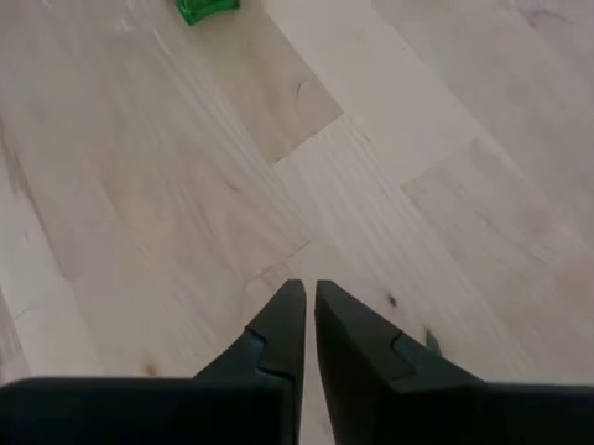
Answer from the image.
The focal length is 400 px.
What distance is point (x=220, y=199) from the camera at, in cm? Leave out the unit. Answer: 22.0
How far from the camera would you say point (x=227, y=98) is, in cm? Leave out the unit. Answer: 23.0
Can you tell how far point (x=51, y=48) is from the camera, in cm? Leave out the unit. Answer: 27.0
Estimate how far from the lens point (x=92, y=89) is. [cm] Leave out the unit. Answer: 25.5
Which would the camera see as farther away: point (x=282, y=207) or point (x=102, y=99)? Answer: point (x=102, y=99)
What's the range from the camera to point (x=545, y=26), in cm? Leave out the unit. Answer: 19.7
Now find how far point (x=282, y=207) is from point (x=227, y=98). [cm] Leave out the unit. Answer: 7.5
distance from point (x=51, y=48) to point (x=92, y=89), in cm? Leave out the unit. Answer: 5.4
